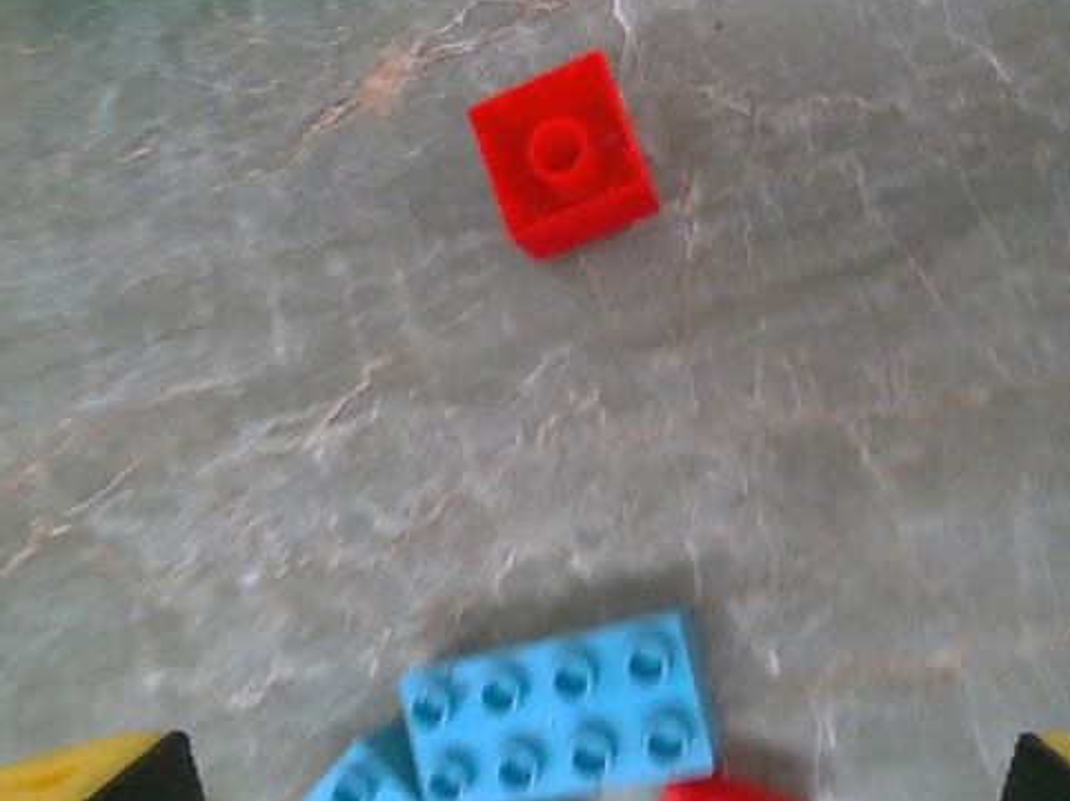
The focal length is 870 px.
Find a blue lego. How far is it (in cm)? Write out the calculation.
Location: (546, 722)
Edges: (415, 754), (702, 690)
Span in the image = sqrt((702 - 415)^2 + (754 - 690)^2) = 294 px
Physical span ≈ 6.4 cm
Distance = focal length * physical span / span in the image = 870 * 6.4 / 294 = 18.9 cm
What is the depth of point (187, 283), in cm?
22.8
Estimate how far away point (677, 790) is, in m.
0.177
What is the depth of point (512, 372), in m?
0.207
